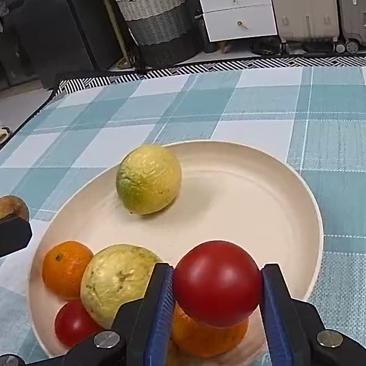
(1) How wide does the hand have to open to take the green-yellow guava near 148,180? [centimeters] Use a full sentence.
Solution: In reality, the green-yellow guava near 148,180 is 5.2 cm wide.
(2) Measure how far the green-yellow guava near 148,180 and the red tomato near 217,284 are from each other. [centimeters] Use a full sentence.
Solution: Going straight from the green-yellow guava near 148,180 to the red tomato near 217,284 covers 14.4 cm.
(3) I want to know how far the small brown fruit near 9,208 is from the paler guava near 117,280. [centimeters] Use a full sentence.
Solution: The distance separating the small brown fruit near 9,208 and the paler guava near 117,280 is roughly 8.1 cm.
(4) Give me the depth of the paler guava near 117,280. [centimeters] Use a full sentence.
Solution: As far as I can tell, the paler guava near 117,280 is 16.5 cm from the camera.
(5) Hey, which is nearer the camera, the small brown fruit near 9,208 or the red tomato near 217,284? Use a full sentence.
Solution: When the small brown fruit near 9,208 and the red tomato near 217,284 are compared by distance to the camera, the closer is the red tomato.
